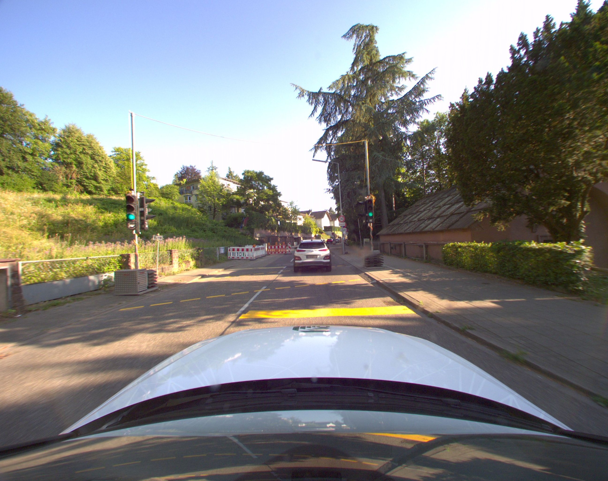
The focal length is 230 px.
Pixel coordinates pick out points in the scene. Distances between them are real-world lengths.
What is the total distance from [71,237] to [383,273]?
865 inches

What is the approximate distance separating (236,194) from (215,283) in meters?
36.2

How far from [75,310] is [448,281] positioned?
1038cm

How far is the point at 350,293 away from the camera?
6512 millimetres

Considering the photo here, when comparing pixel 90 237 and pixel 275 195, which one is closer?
pixel 90 237

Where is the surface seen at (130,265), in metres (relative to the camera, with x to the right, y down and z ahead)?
(-7.12, 1.05, 9.08)

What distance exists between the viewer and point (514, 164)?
18.4 ft

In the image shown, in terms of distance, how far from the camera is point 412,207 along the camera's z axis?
70.3 feet

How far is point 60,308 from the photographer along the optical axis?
608 centimetres

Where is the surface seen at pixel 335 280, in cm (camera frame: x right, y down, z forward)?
(102, 154, 858)

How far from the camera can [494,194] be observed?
7278 mm

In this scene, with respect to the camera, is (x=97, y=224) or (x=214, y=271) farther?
(x=97, y=224)

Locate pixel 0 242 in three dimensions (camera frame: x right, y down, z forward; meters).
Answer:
(-17.59, 0.17, 13.02)

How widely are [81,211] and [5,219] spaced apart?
7.94 m

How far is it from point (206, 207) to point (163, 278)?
4108 centimetres

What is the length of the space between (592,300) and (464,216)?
7221 mm

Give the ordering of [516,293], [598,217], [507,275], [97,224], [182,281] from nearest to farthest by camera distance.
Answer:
1. [516,293]
2. [507,275]
3. [182,281]
4. [598,217]
5. [97,224]

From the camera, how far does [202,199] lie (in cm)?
4416

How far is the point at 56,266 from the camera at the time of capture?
789cm

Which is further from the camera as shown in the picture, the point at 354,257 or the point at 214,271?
the point at 354,257

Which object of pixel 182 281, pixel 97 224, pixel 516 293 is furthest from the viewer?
pixel 97 224

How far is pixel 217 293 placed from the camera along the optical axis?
713 centimetres

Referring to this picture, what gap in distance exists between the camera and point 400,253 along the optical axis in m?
18.1
